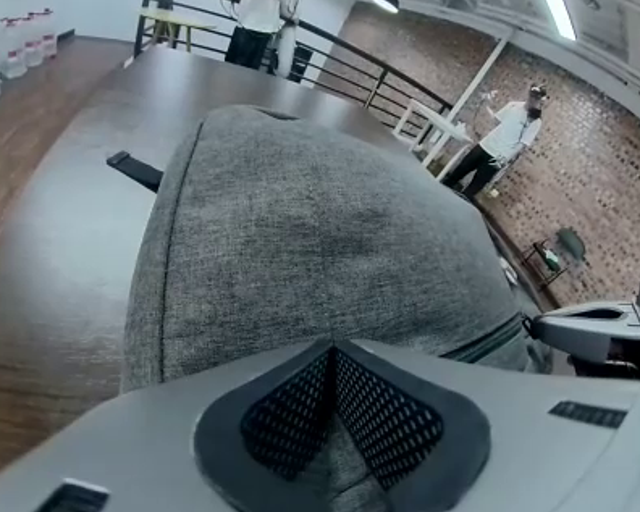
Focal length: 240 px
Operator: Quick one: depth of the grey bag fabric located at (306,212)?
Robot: 13.2 cm
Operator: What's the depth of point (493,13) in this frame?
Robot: 218.8 cm
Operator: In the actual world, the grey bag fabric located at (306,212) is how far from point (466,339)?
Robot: 12.1 cm
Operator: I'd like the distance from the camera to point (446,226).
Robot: 15.1 cm
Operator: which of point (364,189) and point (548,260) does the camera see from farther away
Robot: point (548,260)
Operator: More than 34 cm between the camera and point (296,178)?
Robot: no
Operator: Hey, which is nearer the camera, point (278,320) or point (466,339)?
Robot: point (278,320)
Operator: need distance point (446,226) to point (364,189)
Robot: 6.3 cm
